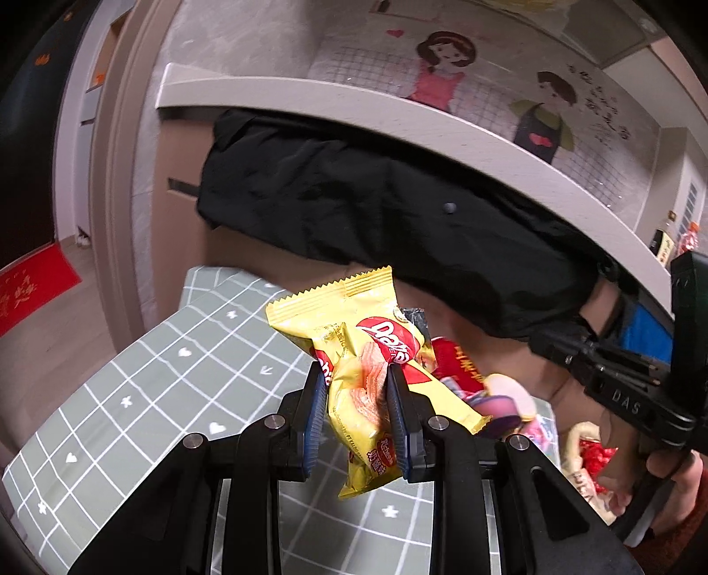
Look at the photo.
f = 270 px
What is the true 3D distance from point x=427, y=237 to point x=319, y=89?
24.8 centimetres

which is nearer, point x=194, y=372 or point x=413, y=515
point x=413, y=515

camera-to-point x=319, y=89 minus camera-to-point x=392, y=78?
-41.2 centimetres

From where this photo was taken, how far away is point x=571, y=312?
31.6 centimetres

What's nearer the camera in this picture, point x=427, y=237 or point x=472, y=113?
point x=427, y=237

